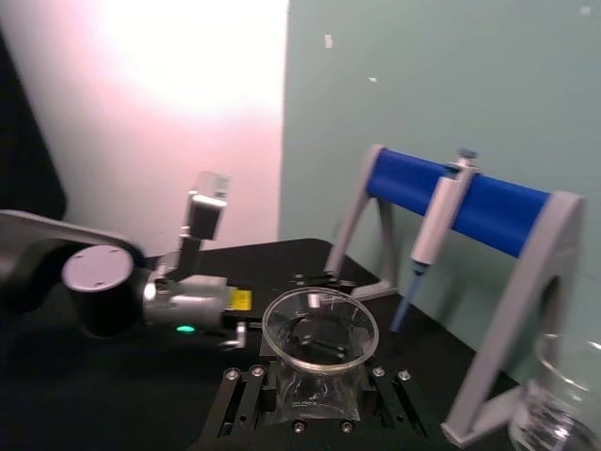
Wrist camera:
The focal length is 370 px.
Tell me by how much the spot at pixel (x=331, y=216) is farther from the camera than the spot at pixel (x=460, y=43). approx. 14.5 inches
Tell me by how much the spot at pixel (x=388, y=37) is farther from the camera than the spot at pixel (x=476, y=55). approx. 6.0 inches
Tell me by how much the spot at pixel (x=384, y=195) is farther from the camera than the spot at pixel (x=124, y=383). approx. 3.9 inches
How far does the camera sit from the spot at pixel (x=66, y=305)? approx. 22.8 inches
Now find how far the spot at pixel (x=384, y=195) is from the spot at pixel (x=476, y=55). approx. 8.9 inches
